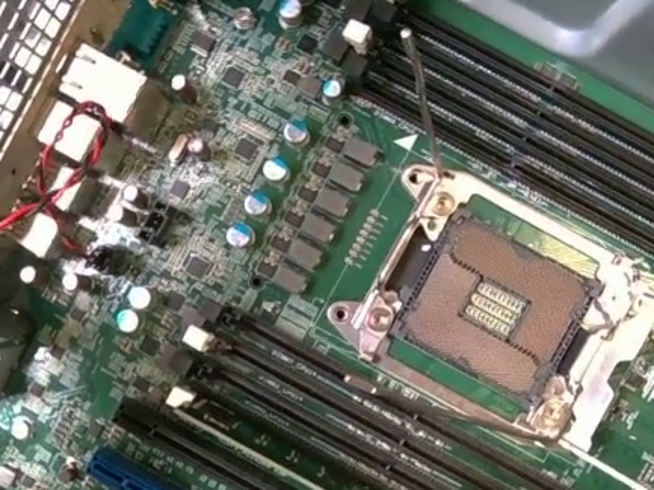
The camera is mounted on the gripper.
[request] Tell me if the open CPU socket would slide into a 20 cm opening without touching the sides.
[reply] yes
